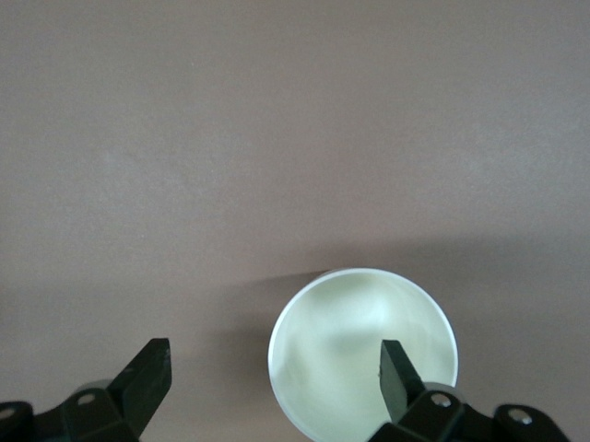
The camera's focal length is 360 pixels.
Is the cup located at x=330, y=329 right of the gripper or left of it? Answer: right
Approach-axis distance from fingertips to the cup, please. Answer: 2.5 inches
